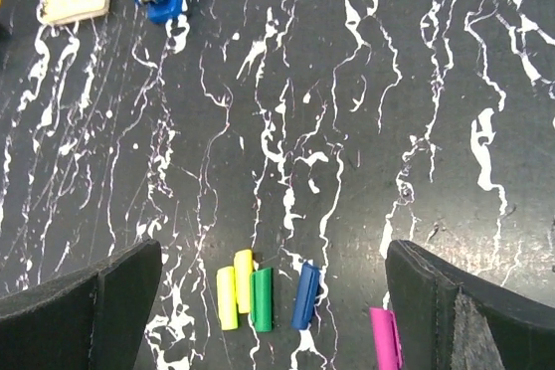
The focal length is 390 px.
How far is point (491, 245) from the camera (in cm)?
22.8
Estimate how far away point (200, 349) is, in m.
0.276
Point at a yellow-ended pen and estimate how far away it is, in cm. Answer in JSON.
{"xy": [226, 287], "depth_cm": 27.0}
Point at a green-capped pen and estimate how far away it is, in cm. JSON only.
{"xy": [261, 277], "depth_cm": 26.1}
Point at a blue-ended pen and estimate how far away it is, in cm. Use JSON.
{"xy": [309, 276], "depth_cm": 25.0}
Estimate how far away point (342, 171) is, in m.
0.268
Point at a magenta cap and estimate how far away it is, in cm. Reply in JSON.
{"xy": [383, 318], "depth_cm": 22.9}
